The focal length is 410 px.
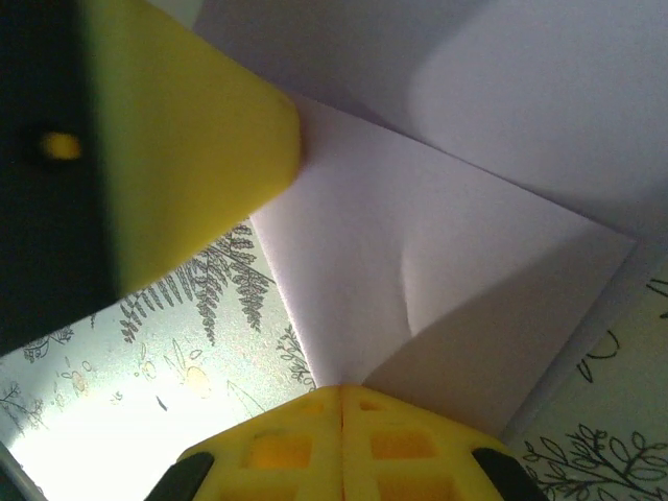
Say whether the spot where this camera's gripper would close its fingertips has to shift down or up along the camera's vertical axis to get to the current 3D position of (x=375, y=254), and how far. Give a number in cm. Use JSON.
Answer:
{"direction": "up", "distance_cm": 3.5}

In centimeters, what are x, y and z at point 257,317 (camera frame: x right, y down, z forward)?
(-2.0, 1.7, 10.4)

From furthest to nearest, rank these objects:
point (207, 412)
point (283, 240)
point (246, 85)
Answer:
point (207, 412) → point (283, 240) → point (246, 85)

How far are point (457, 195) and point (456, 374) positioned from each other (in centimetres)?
3.4

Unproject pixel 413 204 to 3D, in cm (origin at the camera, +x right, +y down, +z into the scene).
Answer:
(1.4, -0.9, 7.6)

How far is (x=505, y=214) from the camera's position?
6.8cm

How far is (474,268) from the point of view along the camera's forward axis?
0.073m

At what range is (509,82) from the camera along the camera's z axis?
0.064m

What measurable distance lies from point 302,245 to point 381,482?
51 mm

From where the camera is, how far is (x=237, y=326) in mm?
109

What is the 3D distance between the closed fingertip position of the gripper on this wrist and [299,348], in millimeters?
17

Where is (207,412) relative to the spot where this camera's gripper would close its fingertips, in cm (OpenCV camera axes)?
(-4.1, 1.4, 3.1)

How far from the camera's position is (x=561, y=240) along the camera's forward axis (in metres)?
0.064

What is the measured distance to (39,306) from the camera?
46mm

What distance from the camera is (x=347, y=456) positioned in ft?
0.202

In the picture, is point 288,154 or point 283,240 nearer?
point 288,154

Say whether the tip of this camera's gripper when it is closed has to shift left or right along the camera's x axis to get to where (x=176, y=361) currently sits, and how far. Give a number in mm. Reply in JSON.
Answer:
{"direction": "left", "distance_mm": 52}

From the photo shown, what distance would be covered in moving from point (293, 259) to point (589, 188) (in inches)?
2.34

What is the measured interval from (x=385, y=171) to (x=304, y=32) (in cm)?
3.3

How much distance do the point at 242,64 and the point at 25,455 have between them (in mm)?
255

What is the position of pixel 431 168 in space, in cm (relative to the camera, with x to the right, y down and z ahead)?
(1.7, -1.5, 7.3)

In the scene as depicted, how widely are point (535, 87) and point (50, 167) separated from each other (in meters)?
0.066

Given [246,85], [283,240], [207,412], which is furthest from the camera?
[207,412]

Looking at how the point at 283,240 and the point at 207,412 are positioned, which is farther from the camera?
the point at 207,412

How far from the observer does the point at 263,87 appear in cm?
6.4

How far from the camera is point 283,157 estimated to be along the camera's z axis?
0.233 ft
